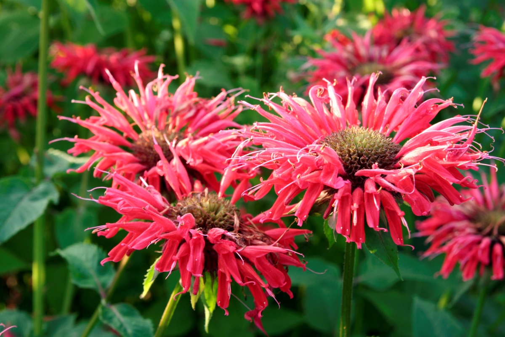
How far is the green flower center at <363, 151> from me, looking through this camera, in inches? ~7.0 in
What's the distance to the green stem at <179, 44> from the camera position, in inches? ~13.6 in
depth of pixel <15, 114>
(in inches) ~13.0 in
